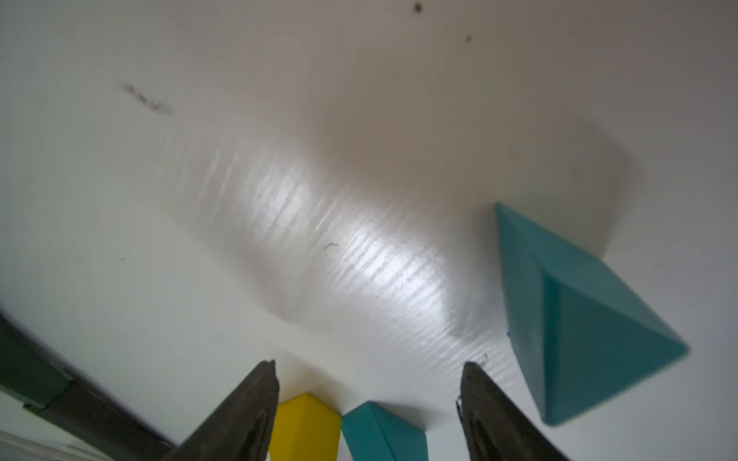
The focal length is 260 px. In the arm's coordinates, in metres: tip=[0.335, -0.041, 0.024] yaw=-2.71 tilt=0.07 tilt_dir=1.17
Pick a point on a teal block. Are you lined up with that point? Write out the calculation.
Teal block: pixel (380, 436)
Spot straight below the gripper: (370, 340)
Error right in the image ≈ 0.005 m
Error up in the image ≈ -0.055 m
Image right, in the arm's axes = (cos(yaw), sin(yaw)) = (cos(-2.71), sin(-2.71)) = (-0.908, -0.418)
Image up, in the arm's axes = (-sin(yaw), cos(yaw)) = (0.418, -0.908)
Move = error right × image right + error up × image up = 0.005 × (-0.908, -0.418) + (-0.055) × (0.418, -0.908) = (-0.028, 0.048) m
New position = tip + move = (0.335, -0.041) + (-0.028, 0.048) = (0.307, 0.007) m
Distance to move = √((-0.028)² + 0.048²) = 0.056 m
Lined up (within 0.02 m)? 0.056 ≥ 0.02, so no
